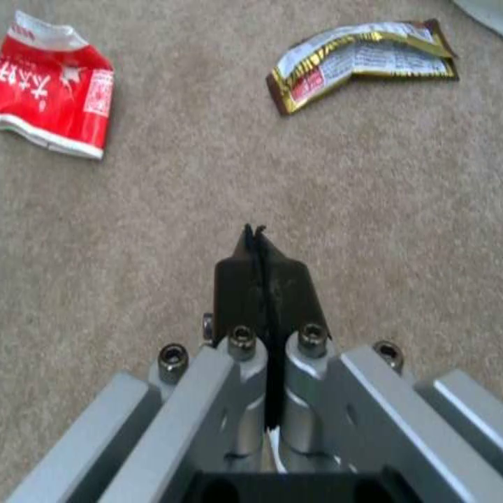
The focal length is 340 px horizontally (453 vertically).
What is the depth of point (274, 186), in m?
0.31
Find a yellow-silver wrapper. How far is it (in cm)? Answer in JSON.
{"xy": [363, 59], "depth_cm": 33.5}
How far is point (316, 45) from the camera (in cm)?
34.0
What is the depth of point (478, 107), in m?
0.32
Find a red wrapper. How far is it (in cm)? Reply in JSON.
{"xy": [49, 91], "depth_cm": 34.6}
